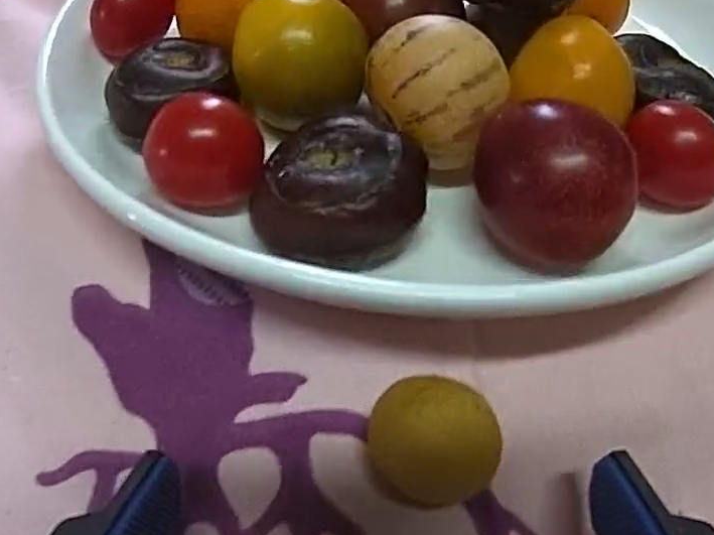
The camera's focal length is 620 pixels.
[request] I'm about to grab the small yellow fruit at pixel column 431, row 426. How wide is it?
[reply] Approx. 1.0 in
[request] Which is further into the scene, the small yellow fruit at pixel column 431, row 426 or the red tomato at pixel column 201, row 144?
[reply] The red tomato
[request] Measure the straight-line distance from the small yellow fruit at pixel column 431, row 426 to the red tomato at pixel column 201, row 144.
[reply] Approx. 3.3 in
